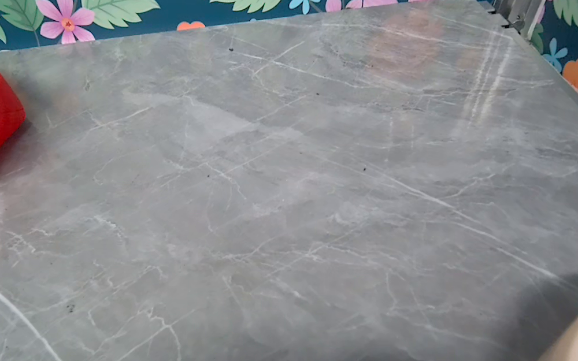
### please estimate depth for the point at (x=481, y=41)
around 38.8 centimeters

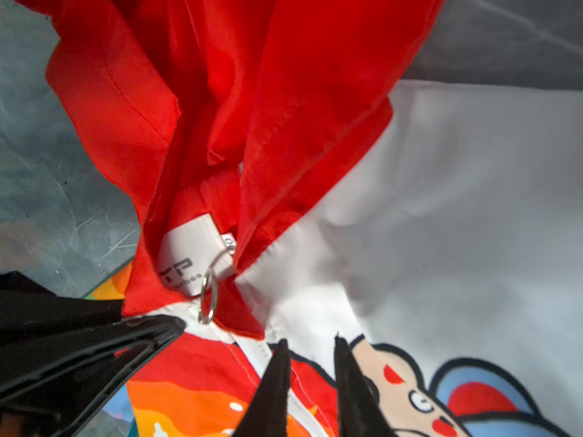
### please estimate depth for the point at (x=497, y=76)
around 9.4 centimeters

